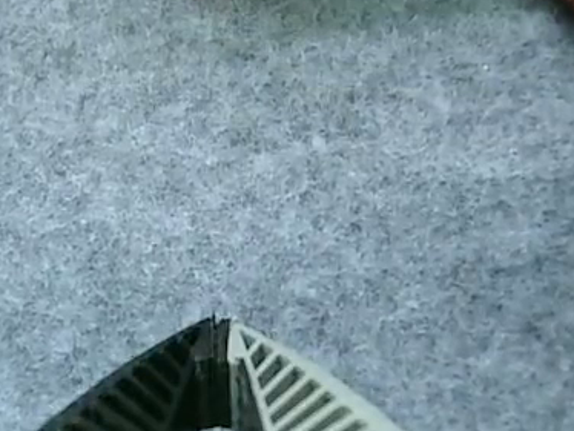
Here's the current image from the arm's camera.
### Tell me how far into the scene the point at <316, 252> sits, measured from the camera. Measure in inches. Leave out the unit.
5.3

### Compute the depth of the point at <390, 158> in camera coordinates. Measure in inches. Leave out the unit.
5.4

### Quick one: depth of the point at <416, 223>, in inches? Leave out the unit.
5.3

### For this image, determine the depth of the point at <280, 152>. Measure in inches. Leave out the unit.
5.5

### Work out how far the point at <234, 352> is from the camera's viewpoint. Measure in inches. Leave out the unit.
4.7

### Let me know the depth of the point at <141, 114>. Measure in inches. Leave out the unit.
5.6

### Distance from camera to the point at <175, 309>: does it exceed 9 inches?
No.

